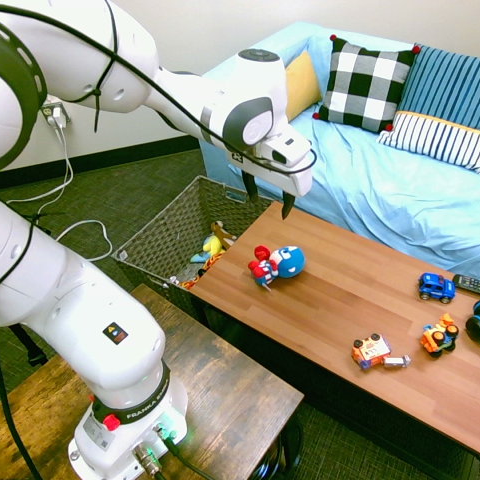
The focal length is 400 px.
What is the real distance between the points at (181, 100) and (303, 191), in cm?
27.2
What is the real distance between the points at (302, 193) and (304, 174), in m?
0.039
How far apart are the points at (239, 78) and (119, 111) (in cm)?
26.2
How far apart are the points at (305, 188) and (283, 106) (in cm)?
16.3
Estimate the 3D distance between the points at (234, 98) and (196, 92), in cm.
7.0
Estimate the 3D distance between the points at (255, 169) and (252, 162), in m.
0.016
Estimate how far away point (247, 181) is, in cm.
86.8
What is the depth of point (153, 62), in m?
0.417
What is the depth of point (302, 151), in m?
0.729
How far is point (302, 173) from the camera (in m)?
0.742
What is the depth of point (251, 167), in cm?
81.1
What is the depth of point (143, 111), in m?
0.415
